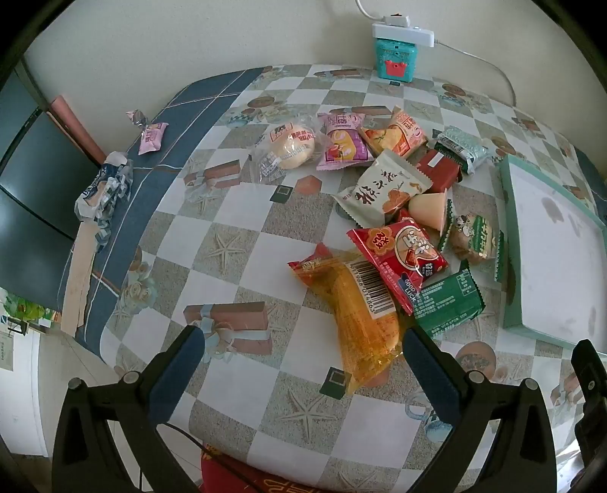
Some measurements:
<question>Find the real distance, not the image one, between the spot at (161, 112) and the long yellow-orange pack @ (362, 322). Measure in centimetres.</question>
<answer>68.1cm</answer>
<question>Please give distance of the red pack @ (398, 254) from the spot at (370, 157). Measure in centimetres.</question>
<answer>12.8cm</answer>
<question>What's the distance from my viewpoint to the pink pack @ (342, 140)? Measure in centimetres.</question>
<answer>23.2cm</answer>
<question>Find the real distance, not the image one, between the pink pack @ (342, 140) and the spot at (132, 215). Measure in centimetres.</question>
<answer>33.1cm</answer>
<question>What's the depth of the green pack @ (448, 300) in this frame? Measure in centimetres.</question>
<answer>16.3cm</answer>
<question>Does the long yellow-orange pack @ (362, 322) fall at a range of less than 9cm from the camera? (Y/N)</question>
<answer>N</answer>
